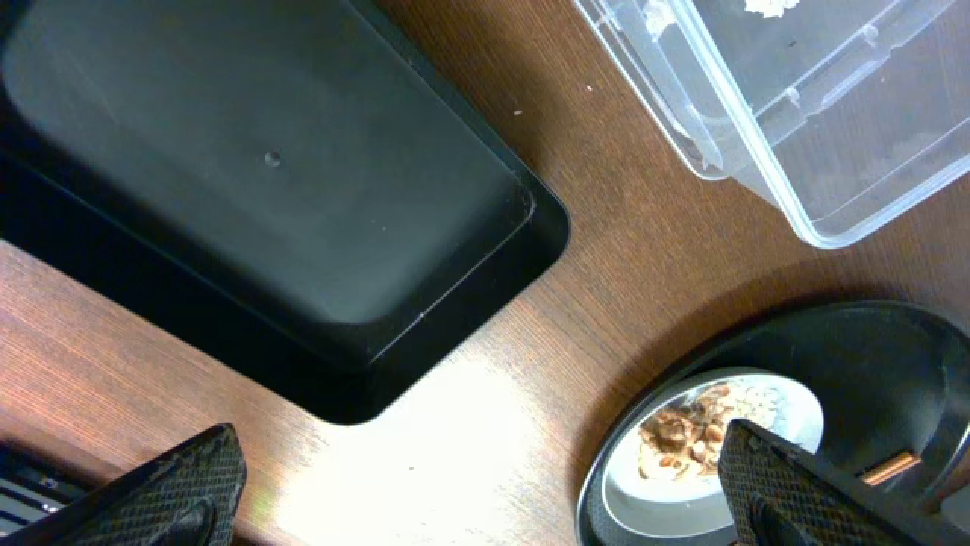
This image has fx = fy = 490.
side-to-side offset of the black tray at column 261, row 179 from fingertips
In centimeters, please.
left by 11.7 cm

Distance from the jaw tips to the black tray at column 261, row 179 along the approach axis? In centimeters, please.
18.0 cm

